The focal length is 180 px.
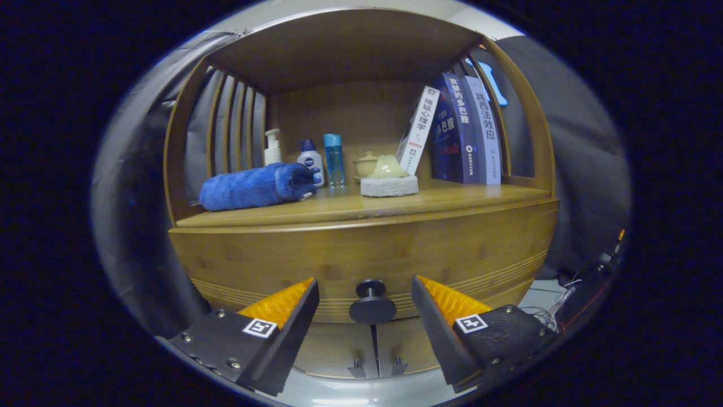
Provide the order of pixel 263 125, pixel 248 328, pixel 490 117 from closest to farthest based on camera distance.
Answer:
pixel 248 328 → pixel 490 117 → pixel 263 125

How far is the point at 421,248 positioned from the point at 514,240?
119 millimetres

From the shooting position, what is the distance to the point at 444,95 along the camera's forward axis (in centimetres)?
27.0

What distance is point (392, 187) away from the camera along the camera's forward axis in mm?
212

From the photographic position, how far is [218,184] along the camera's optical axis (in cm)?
20.0

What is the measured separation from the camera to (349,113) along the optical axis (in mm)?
445

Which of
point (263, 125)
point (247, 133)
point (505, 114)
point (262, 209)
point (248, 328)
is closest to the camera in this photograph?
point (248, 328)

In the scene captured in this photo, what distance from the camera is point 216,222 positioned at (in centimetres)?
15.9

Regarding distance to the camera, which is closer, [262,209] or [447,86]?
[262,209]

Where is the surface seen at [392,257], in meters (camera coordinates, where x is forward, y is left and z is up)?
(0.151, -0.023, -0.045)

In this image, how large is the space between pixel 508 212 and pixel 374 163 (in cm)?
28.5

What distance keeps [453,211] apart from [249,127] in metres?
0.487

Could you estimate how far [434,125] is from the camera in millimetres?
371

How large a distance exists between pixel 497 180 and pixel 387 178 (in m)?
0.210

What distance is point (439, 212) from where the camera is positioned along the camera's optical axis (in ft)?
0.511

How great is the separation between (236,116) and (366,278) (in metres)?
0.451

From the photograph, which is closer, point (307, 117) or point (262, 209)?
point (262, 209)

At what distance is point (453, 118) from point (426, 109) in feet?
0.185

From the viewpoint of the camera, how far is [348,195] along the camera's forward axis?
0.263m

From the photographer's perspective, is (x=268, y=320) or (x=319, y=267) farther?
(x=319, y=267)

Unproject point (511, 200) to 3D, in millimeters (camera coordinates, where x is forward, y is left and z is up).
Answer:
(157, -161, 14)

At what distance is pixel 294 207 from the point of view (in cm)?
20.1

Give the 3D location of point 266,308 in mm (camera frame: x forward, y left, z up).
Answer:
(88, 62, -69)
